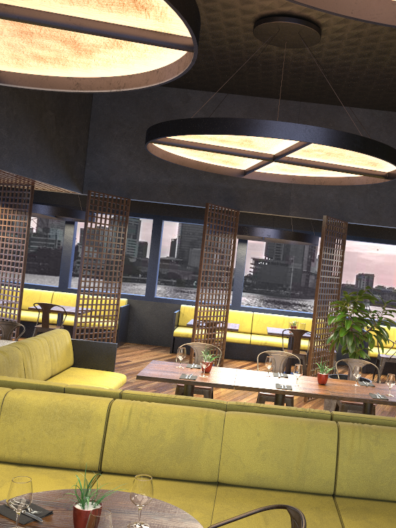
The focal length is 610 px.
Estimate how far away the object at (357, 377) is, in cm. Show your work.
Edges: (357, 365), (355, 386)
Actual size ≈ 21.8 cm
Apparent size = √((357 − 355)² + (386 − 365)²) = 21 px
Depth = focal length × actual size ÷ apparent size = 610 × 21.8 ÷ 21 = 633.2 cm
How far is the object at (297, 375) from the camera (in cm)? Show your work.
Edges: (297, 363), (297, 386)
Actual size ≈ 22.3 cm
Apparent size = 386 − 363 = 23 px
Depth = focal length × actual size ÷ apparent size = 610 × 22.3 ÷ 23 = 591.4 cm
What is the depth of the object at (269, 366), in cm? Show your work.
Edges: (271, 356), (268, 373)
Actual size ≈ 17.9 cm
Apparent size = √((271 − 268)² + (373 − 356)²) = 17 px
Depth = focal length × actual size ÷ apparent size = 610 × 17.9 ÷ 17 = 642.3 cm
